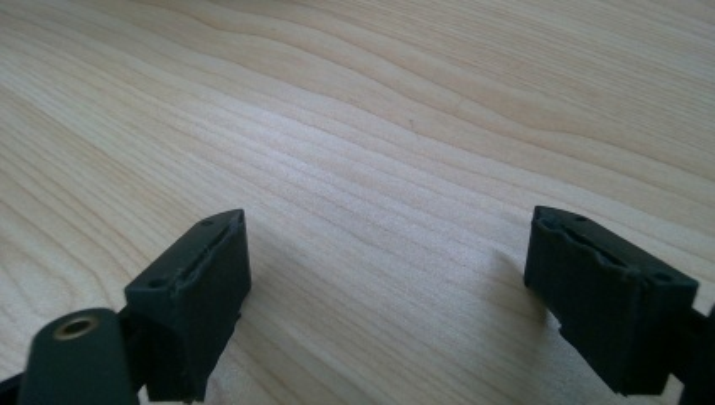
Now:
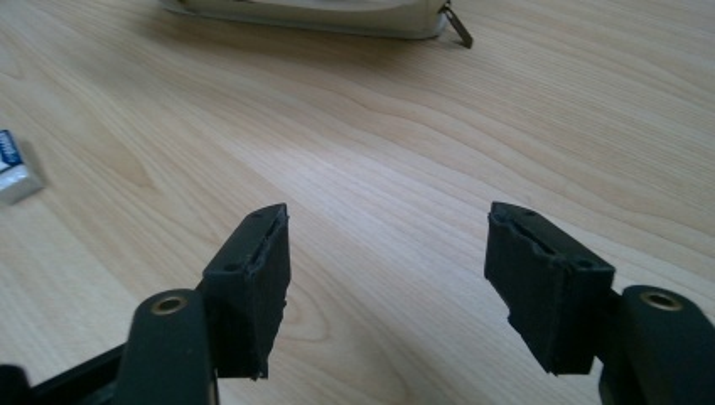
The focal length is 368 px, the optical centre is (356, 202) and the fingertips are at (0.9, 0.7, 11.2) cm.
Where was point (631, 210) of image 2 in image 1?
[537, 127]
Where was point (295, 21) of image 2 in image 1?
out of view
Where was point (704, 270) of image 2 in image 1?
[622, 193]
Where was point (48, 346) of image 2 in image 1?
out of view
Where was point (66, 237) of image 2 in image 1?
out of view
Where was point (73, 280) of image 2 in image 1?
out of view
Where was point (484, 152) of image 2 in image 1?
[359, 71]
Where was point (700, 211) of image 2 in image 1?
[618, 124]
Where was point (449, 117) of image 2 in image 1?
[318, 32]
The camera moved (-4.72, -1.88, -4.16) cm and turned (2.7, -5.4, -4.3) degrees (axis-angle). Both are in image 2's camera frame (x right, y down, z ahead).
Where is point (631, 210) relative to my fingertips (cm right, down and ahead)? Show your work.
In image 1: (537, 127)
Lens distortion: small
Without the rotation = (537, 127) rotated by (-2.7, 5.4, 4.3) degrees = (585, 157)
Disparity in y = 157 - 210 = -53 px
Pixels from centre = 157 - 202 = -45 px
Depth = (focal length × move down - pixels from centre × move ahead) / disparity = (368 × (-1.88) - (-45) × (-4.16)) / (-53) = (-691.84 - 187.2) / (-53) = -879.04 / (-53) = 16.6 cm
Right of the camera = (x - centre x) × depth / focal length = (631 - 356) × 16.6 / 368 = 12.4 cm
Down from the camera = (y - centre y) × depth / focal length = (210 - 202) × 16.6 / 368 = 0.4 cm
From the fingertips = (right, down, depth) - fingertips = (12.4, 0.4, 16.6) - (0.9, 0.7, 11.2) = (11.5, -0.3, 5.4) cm
If I closed now, would that point be between the fingertips? no
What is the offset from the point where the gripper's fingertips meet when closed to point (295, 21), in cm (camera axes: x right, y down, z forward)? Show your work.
In image 1: out of view, so can't triangulate
Estimated depth ≈ 24.6 cm
Right of the camera = (x - centre x) × depth / focal length = (295 - 356) × 24.6 / 368 = -4.1 cm
Down from the camera = (y - centre y) × depth / focal length = (21 - 202) × 24.6 / 368 = -12.1 cm
From the fingertips = (right, down, depth) - fingertips = (-4.1, -12.1, 24.6) - (0.9, 0.7, 11.2) = (-5.0, -12.8, 13.4) cm
If I closed now, would that point be between the fingertips? no
